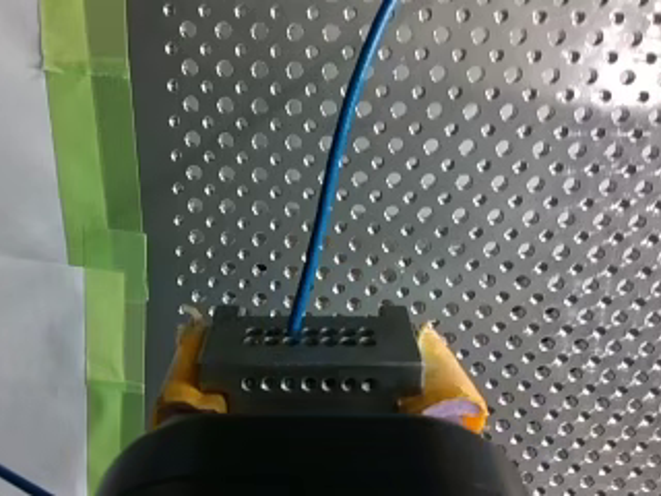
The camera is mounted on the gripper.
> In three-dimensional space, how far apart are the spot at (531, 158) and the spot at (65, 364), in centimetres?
About 32.7 centimetres
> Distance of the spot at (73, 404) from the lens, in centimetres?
About 42.4 centimetres
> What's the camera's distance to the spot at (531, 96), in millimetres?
About 356 millimetres
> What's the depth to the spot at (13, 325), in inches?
About 16.1 inches
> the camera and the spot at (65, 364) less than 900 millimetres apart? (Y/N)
Y
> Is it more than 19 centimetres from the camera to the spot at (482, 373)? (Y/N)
Y
